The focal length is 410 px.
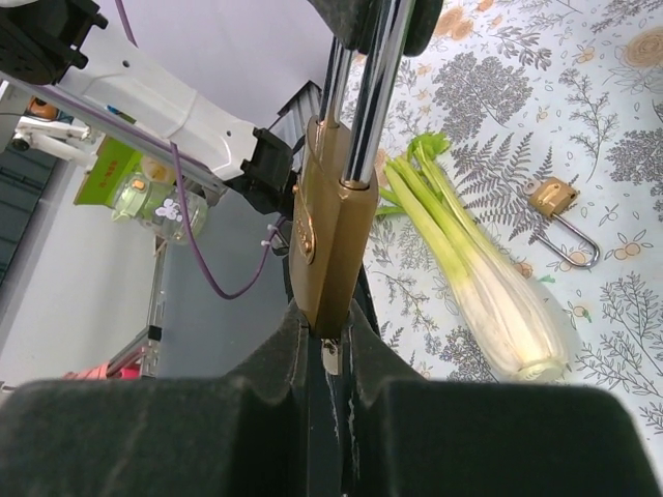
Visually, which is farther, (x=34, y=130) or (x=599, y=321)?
(x=34, y=130)

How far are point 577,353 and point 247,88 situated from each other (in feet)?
2.292

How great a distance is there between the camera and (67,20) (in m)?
0.357

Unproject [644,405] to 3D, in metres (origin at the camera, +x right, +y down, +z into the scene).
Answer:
(0.200, 0.098, 0.258)

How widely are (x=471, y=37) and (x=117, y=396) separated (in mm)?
586

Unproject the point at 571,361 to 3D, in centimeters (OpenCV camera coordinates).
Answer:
(17.6, 8.0, 29.6)

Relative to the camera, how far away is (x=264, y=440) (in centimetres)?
4.7

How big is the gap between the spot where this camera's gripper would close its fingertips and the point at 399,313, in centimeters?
28.6

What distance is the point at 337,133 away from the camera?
0.371 feet

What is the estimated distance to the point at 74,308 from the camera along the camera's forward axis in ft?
7.075

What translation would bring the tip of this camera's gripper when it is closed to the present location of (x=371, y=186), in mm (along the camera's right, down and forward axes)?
(10, -34, -59)

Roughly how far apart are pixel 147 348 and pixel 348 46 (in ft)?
2.835

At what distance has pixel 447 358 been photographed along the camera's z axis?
366 millimetres

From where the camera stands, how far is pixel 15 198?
2.303 meters

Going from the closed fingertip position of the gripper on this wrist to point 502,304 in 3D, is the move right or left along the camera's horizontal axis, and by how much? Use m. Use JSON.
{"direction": "right", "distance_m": 0.129}

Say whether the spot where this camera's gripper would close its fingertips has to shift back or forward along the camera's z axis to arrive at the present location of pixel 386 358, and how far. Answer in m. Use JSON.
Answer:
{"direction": "back", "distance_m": 0.060}

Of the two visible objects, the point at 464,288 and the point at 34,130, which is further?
the point at 34,130

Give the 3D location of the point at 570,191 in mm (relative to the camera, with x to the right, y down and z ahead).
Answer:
(197, -51, 334)

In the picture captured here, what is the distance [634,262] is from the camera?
29.2cm

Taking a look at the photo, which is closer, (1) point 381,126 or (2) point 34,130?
(1) point 381,126

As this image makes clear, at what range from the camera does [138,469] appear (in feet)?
0.098

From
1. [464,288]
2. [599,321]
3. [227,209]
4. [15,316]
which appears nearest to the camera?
[599,321]

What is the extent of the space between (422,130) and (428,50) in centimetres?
14.1

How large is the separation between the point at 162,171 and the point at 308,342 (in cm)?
98.2

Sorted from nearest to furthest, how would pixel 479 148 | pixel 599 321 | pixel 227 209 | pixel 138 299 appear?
pixel 599 321 < pixel 479 148 < pixel 227 209 < pixel 138 299

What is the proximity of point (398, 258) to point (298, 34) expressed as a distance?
0.480 meters

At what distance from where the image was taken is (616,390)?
271 mm
